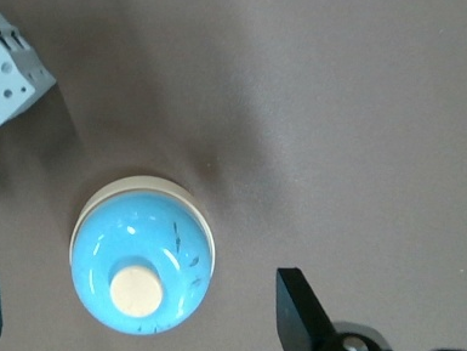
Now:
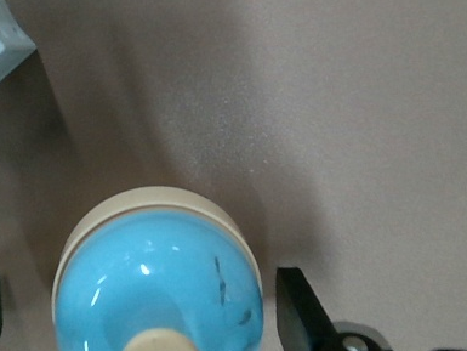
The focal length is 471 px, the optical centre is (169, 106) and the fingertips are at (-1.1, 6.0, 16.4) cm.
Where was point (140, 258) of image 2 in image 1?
[125, 224]
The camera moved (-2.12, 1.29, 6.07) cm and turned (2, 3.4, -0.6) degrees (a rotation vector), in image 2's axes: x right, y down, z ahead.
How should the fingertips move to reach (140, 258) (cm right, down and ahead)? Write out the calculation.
Same point in image 1: (125, 224)
Lens distortion: small
With the camera's turn undone = (125, 224) rotated by (-2, -3.4, 0.6) degrees = (95, 242)
Disparity in x = 95 - 140 = -45 px
Pixels from centre = 95 - 169 = -74 px
Depth = (focal length * move right - pixels from centre * move ahead) / disparity = (471 * (-2.12) - (-74) * 6.07) / (-45) = (-998.52 - (-449.18)) / (-45) = -549.34 / (-45) = 12.2 cm
Right of the camera = (x - centre x) * depth / focal length = (140 - 169) * 12.2 / 471 = -0.8 cm
Down from the camera = (y - centre y) * depth / focal length = (258 - 106) * 12.2 / 471 = 3.9 cm
From the fingertips = (right, down, depth) - fingertips = (-0.8, 3.9, 12.2) - (-1.1, 6.0, 16.4) = (0.3, -2.1, -4.2) cm
Would closing now pinch that exact spot? no
